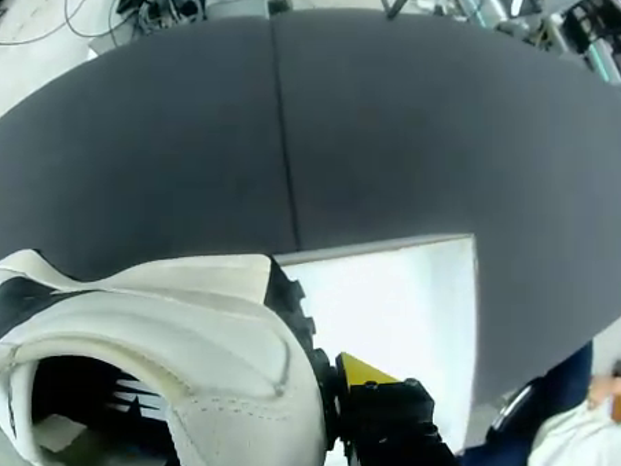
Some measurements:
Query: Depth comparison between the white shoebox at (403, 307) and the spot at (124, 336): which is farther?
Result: white shoebox at (403, 307)
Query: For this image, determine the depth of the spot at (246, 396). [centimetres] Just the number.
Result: 6.0
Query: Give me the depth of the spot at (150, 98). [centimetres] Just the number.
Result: 34.6
